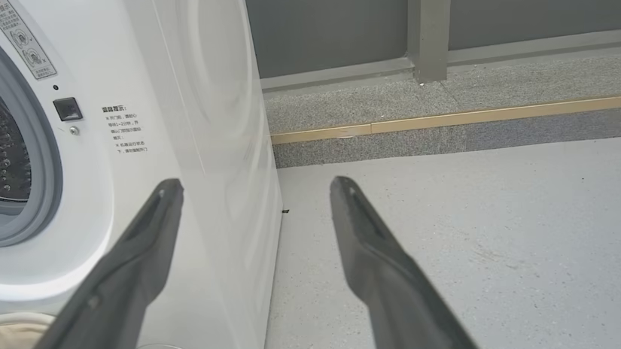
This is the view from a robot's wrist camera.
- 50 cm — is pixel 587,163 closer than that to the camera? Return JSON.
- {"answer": false}
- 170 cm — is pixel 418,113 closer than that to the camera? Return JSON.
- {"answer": true}
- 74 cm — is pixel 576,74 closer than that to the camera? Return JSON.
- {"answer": false}
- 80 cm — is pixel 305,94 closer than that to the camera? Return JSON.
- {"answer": false}
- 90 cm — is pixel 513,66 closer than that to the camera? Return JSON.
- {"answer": false}
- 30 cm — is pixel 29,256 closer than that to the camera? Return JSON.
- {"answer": false}
